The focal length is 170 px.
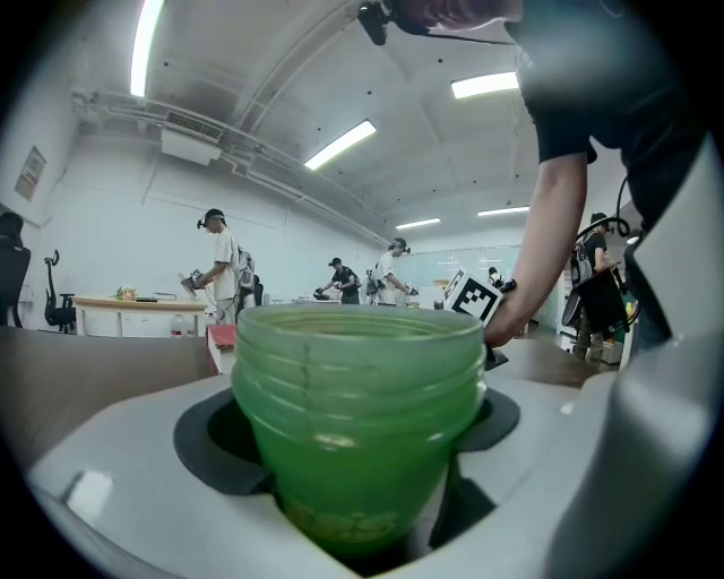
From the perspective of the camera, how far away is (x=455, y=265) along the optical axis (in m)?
4.837

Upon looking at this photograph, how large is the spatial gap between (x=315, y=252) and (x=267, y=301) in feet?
5.463

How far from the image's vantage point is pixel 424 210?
505.6 cm

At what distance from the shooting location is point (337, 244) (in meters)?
4.598

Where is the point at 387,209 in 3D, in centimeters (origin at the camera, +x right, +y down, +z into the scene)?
(93.5, -252.5, 527.9)

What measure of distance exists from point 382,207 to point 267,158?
12.235 ft

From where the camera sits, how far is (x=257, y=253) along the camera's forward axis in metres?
2.932

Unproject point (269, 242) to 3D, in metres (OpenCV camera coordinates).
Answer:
(-1.767, -0.876, 3.113)

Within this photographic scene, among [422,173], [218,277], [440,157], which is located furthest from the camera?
[422,173]

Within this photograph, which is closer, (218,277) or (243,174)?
(218,277)

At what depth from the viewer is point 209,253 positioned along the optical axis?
2.263 m

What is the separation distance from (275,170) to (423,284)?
516.5 cm

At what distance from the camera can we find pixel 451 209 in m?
4.774

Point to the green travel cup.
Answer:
(356, 420)

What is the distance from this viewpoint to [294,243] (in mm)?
3567

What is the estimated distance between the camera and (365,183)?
157.13 inches

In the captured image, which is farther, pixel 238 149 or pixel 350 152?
pixel 350 152

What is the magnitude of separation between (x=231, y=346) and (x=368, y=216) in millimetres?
5642
